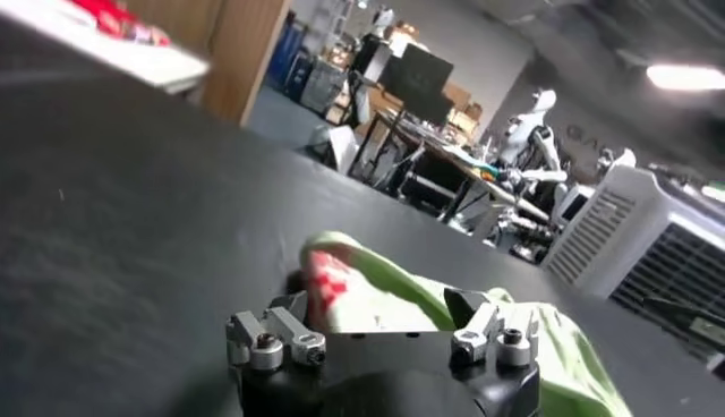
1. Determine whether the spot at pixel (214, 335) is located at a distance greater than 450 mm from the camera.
no
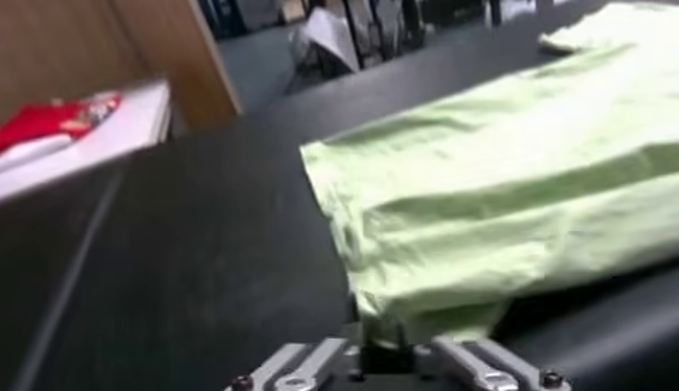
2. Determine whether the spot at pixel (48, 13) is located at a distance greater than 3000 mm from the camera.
no
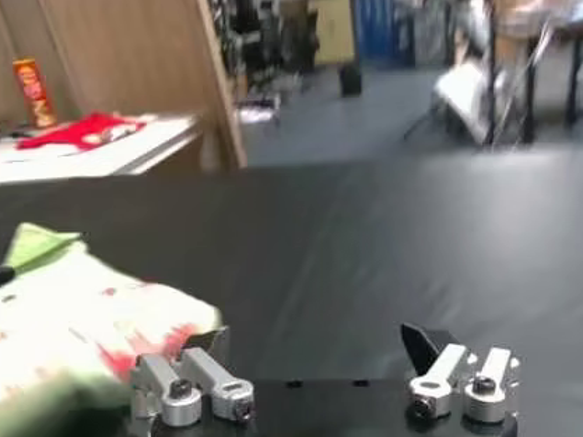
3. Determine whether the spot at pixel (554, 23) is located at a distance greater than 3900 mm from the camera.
no
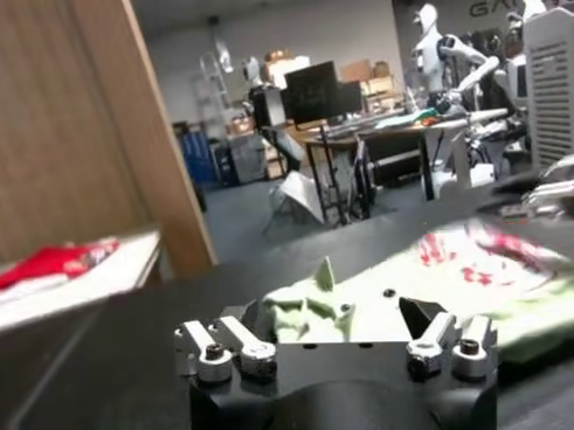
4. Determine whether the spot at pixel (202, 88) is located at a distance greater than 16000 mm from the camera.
no
